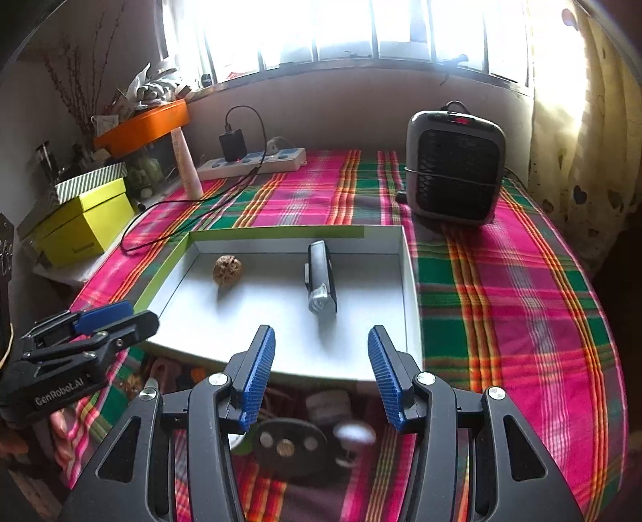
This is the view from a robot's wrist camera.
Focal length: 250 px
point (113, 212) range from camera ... 14.7in
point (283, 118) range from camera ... 20.6in
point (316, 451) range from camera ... 4.5in
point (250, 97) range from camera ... 19.5in
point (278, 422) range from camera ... 4.8in
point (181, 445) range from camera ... 5.0in
